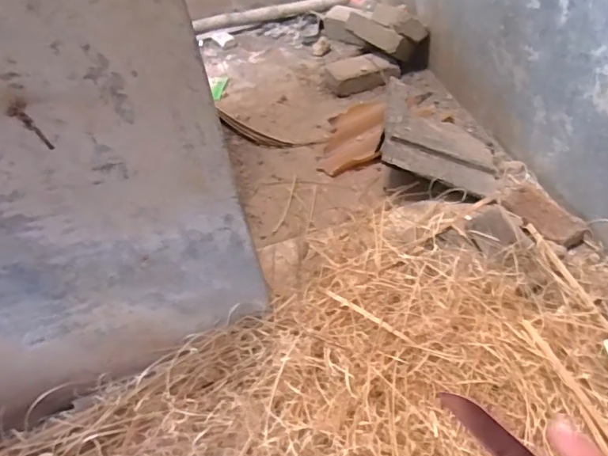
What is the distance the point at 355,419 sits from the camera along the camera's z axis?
80.5 cm

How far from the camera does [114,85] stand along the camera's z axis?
58.9 cm

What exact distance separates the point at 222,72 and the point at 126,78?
1.120 metres

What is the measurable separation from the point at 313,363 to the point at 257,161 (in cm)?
63.7

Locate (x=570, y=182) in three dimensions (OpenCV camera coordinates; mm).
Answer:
(573, -98, 1045)

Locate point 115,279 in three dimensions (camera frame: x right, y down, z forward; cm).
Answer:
(-25.9, 7.4, 76.8)

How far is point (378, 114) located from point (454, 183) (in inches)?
13.52

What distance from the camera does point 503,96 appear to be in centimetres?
121.7

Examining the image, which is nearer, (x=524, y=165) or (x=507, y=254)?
(x=507, y=254)

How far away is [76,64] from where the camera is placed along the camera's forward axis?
56.4 centimetres

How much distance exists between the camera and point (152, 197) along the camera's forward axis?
27.71 inches

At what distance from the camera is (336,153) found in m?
1.327

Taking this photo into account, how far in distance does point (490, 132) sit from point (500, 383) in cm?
72.0

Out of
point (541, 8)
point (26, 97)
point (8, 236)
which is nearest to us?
point (26, 97)

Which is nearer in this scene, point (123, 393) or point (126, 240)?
point (126, 240)

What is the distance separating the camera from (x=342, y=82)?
150.2 centimetres

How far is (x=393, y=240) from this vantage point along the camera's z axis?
1092 millimetres

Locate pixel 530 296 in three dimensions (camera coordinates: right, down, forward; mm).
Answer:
(424, 128, 913)

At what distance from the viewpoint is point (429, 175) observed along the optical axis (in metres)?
1.141

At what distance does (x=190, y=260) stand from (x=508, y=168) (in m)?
0.813

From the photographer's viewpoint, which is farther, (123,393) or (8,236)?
(123,393)

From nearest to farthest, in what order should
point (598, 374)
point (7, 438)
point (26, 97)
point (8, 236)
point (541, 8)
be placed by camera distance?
point (26, 97)
point (8, 236)
point (598, 374)
point (7, 438)
point (541, 8)

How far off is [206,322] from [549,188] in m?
0.835
